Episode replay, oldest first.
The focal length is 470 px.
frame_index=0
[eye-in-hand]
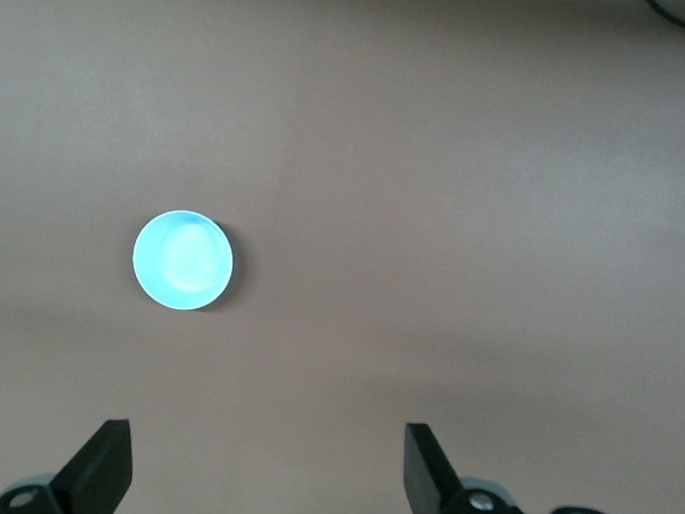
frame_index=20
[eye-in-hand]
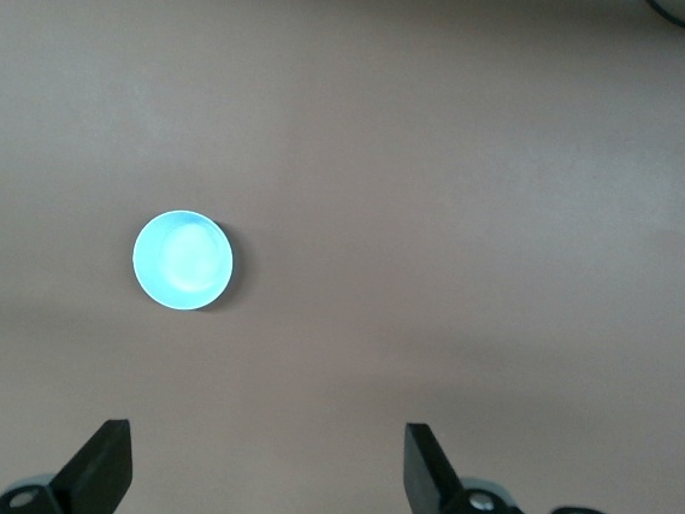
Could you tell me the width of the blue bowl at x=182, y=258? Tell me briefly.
0.121 m or so.
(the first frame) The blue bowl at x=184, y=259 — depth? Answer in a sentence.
The blue bowl at x=184, y=259 sits about 0.595 m away.
